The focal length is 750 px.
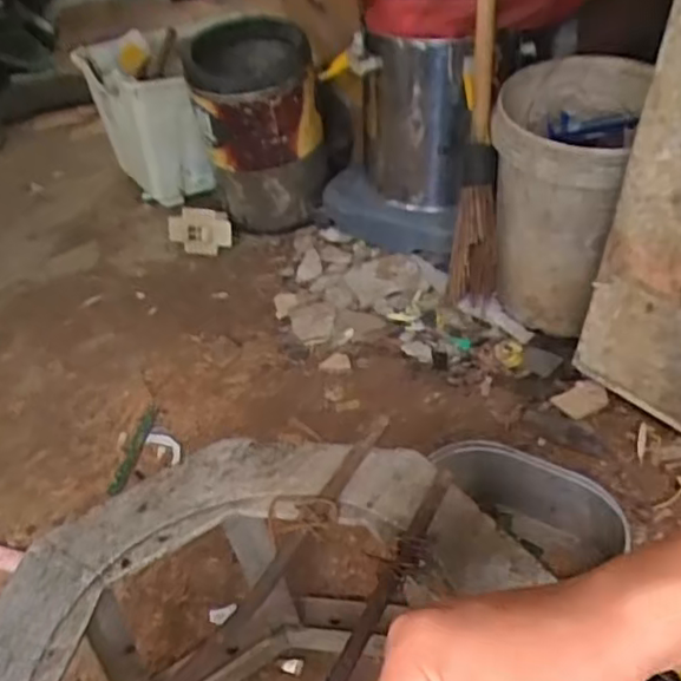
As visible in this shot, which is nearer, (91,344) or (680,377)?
(680,377)

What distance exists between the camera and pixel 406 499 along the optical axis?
0.561m

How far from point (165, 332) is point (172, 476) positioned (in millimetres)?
803

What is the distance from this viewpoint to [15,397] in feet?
4.223

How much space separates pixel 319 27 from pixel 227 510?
1556mm

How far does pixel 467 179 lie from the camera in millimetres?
1321

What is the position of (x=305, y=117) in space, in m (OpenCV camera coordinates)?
(-0.072, -0.457, 1.552)

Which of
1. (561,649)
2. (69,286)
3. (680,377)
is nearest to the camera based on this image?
(561,649)

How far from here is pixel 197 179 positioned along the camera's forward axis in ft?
5.835

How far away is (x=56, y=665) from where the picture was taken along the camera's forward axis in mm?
500

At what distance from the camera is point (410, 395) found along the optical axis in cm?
115.9

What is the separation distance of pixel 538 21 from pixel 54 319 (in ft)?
3.671

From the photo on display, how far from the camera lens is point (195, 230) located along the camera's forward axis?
5.309 ft

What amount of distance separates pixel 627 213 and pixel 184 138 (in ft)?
3.397

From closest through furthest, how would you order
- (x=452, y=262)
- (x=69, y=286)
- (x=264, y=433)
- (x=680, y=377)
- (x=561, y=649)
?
(x=561, y=649), (x=680, y=377), (x=264, y=433), (x=452, y=262), (x=69, y=286)

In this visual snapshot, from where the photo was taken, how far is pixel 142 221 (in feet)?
5.806

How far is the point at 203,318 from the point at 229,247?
276mm

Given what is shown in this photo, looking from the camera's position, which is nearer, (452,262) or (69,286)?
(452,262)

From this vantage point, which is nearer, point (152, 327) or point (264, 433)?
point (264, 433)

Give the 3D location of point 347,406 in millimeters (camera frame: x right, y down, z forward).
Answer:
(11, 103, 1157)

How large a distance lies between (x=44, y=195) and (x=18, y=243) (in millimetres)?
236

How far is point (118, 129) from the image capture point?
1.816 metres

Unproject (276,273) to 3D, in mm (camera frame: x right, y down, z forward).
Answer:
(-131, -139, 1554)
